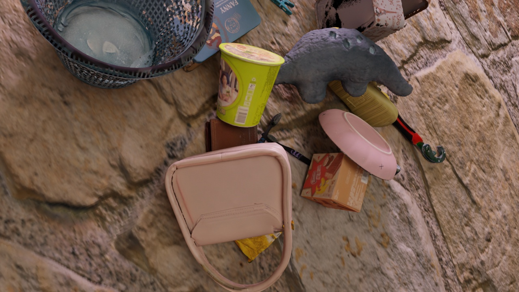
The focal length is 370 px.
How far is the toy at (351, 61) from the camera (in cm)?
71.3
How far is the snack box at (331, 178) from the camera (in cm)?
73.1
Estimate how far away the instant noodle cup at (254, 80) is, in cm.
64.6
